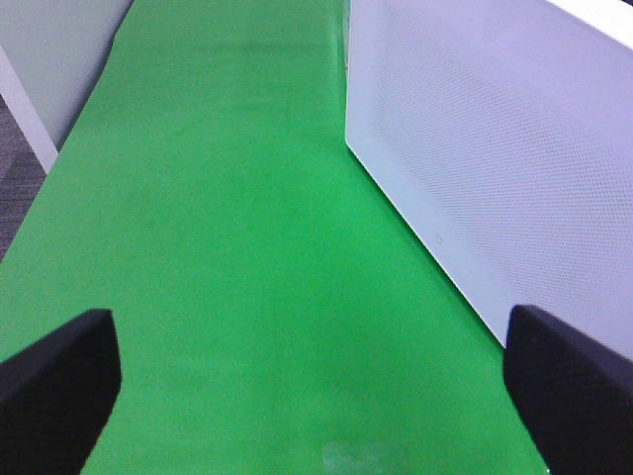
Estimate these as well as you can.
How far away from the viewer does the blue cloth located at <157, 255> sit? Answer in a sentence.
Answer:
The camera can't see the blue cloth from here.
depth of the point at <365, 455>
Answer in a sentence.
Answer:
The distance from the camera to the point at <365, 455> is 0.339 metres.
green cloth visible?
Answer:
yes
